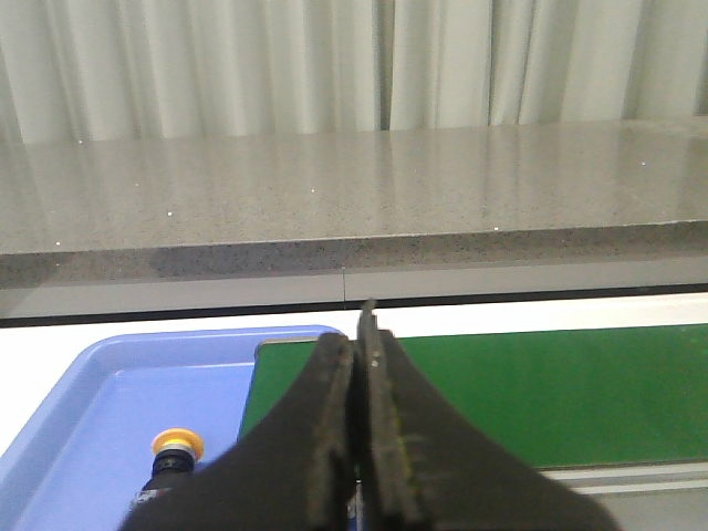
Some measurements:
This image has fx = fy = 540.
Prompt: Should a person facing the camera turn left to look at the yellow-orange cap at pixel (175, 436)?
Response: no

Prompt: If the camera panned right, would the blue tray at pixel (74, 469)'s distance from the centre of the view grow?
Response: yes

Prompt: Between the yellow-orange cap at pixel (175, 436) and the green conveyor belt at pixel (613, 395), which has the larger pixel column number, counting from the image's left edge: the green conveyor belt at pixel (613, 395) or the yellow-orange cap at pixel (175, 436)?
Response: the green conveyor belt

